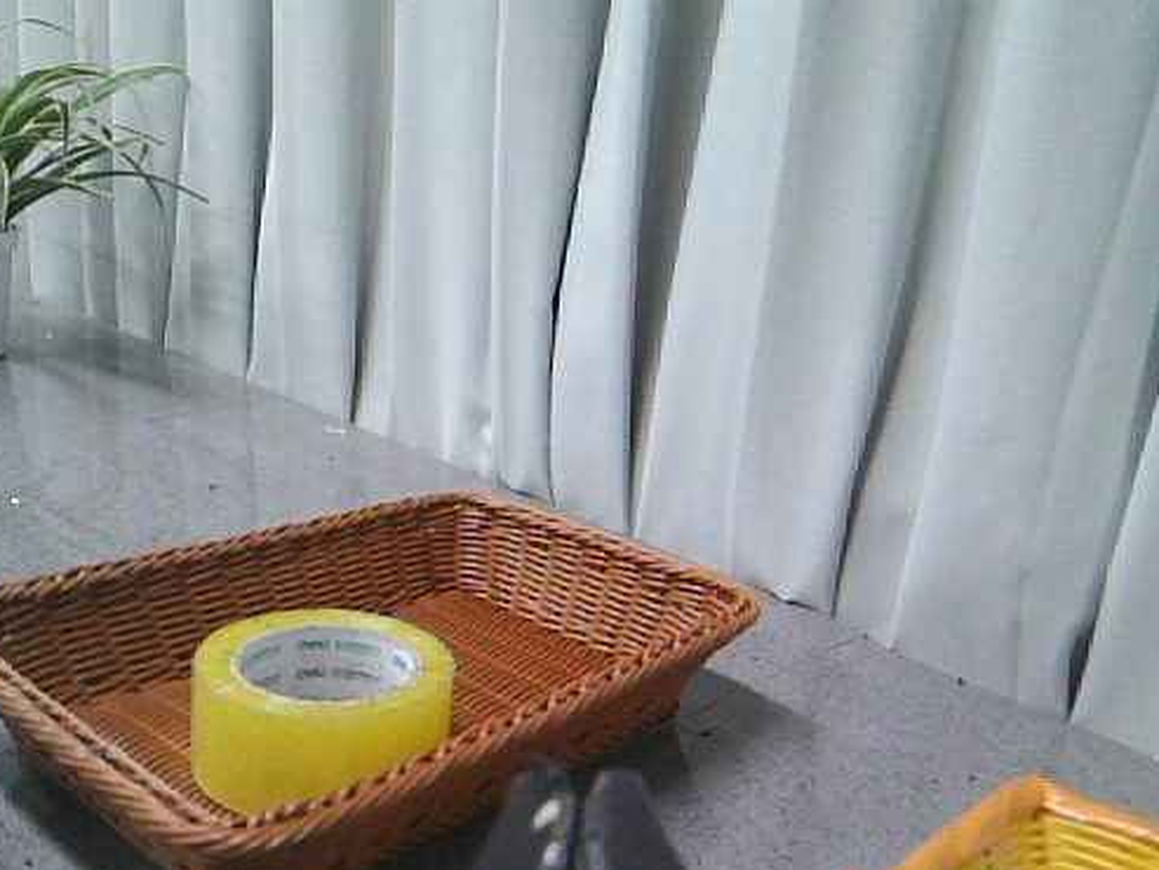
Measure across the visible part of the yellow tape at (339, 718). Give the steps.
True size ≈ 10.9 cm
Opposite edges: (193, 730), (453, 665)
Size in pixels = √((453 - 193)² + (730 - 665)²) = 268 px
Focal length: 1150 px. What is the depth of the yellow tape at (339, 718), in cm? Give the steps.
Distance from the camera = focal length · true size / size in pixels = 1150 · 10.9 / 268 = 46.8 cm
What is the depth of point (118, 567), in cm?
56.1
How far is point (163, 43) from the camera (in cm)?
116.7
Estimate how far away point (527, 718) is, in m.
0.464
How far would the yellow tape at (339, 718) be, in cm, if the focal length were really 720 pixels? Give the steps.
Distance from the camera = focal length · true size / size in pixels = 720 · 10.9 / 268 = 29.3 cm
